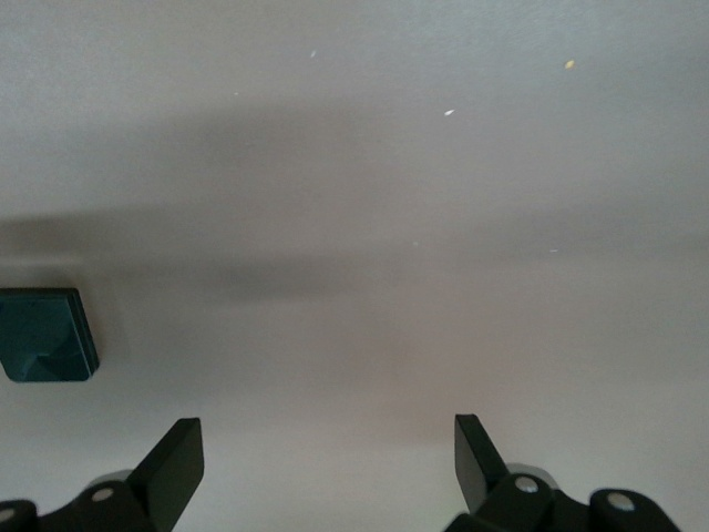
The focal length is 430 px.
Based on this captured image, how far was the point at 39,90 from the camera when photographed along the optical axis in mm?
285

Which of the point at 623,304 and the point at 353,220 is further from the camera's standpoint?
the point at 623,304

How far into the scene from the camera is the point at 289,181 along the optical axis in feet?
1.024

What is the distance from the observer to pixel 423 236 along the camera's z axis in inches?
13.03

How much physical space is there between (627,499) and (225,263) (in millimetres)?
300

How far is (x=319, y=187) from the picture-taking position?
1.031 feet

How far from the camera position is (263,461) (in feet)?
1.405

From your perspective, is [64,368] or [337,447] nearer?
[64,368]

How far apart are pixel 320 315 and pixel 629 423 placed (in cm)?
31.9

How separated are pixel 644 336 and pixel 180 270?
39.6 cm

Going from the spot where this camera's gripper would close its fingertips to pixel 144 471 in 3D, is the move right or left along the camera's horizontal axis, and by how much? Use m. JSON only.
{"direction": "left", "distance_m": 0.047}

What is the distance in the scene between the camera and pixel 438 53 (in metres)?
0.278

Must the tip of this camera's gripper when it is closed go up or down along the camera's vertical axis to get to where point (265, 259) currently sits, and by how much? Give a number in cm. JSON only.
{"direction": "up", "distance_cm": 6.6}

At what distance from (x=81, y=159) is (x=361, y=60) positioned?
0.689ft

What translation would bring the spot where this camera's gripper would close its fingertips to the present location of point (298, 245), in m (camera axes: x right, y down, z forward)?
(-0.035, -0.077, 0.169)

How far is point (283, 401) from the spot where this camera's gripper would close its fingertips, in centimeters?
24.9

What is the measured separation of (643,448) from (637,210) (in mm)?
257

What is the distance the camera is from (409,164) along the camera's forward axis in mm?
308

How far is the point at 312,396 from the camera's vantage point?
39.4 cm

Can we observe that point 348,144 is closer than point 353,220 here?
Yes

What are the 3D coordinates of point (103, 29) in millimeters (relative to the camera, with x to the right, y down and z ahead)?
(-162, -152, 271)

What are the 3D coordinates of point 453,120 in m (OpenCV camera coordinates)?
(0.067, -0.102, 0.296)

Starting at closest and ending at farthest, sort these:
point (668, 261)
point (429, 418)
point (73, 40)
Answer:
1. point (73, 40)
2. point (668, 261)
3. point (429, 418)

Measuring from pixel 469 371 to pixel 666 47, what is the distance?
279 millimetres

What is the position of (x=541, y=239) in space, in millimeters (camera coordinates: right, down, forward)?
(143, -22, 333)

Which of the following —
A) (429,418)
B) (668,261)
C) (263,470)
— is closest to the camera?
(668,261)

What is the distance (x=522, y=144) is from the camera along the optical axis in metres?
0.303
